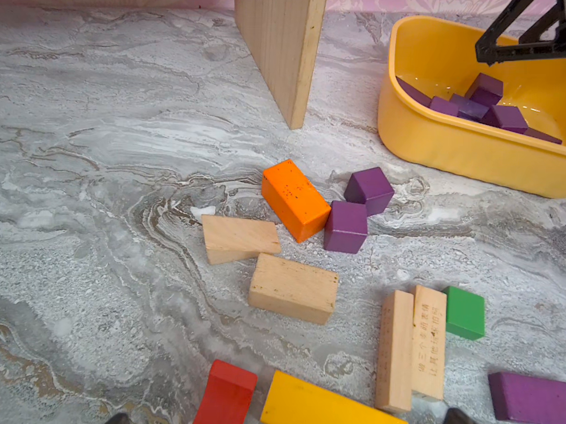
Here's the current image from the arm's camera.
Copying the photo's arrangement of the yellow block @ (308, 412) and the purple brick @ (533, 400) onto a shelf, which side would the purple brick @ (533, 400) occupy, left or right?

right

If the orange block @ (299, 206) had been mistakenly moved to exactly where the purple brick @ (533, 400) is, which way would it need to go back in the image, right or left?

left

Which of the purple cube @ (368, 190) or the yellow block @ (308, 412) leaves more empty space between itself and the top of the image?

the yellow block

